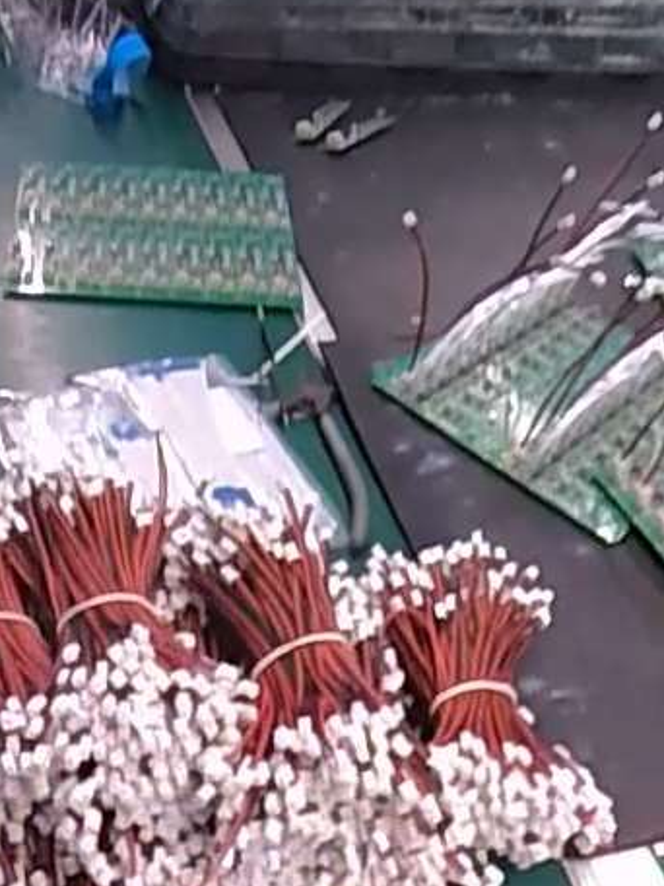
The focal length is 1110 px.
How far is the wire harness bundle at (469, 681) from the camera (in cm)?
49.3
